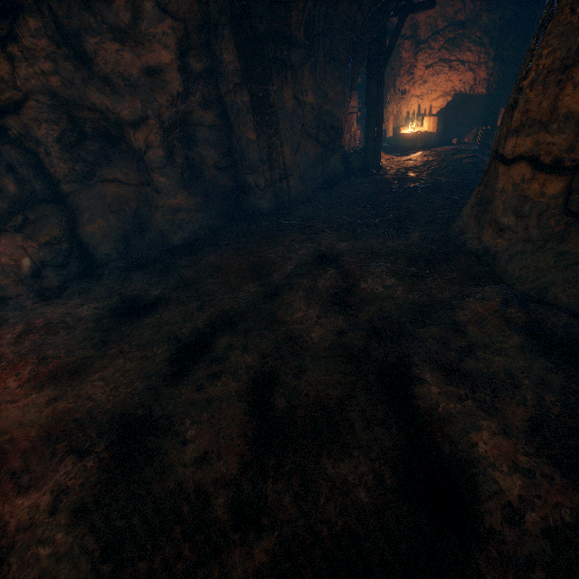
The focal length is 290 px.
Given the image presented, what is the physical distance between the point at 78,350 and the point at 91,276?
2642 millimetres

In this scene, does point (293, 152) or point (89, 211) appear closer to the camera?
point (89, 211)

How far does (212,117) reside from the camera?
7469mm

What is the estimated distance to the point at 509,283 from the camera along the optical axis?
430 centimetres

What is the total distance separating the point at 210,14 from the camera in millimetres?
5910

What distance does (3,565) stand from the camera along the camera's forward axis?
91.2 inches

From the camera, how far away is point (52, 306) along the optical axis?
212 inches

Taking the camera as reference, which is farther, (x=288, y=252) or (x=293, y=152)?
(x=293, y=152)

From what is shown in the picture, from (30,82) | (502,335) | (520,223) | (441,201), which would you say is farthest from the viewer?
(441,201)

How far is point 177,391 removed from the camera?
350cm

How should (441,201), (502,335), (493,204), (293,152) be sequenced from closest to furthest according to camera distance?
(502,335), (493,204), (441,201), (293,152)

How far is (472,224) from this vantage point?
5094 millimetres

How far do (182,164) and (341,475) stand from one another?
7.40 metres

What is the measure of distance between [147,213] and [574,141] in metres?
7.87

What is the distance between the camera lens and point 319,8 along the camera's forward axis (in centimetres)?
686

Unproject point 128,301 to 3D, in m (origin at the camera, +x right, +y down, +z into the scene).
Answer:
(-3.00, 0.23, 5.38)

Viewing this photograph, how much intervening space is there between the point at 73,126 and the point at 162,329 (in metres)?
5.43

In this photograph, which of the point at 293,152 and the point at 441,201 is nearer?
the point at 441,201

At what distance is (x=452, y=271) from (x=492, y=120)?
408 inches

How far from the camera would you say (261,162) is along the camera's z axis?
754cm

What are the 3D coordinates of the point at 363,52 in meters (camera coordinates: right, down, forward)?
(2.14, -6.89, 8.40)

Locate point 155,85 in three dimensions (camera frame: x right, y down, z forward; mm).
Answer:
(-2868, -4355, 6180)

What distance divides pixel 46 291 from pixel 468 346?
7488 millimetres
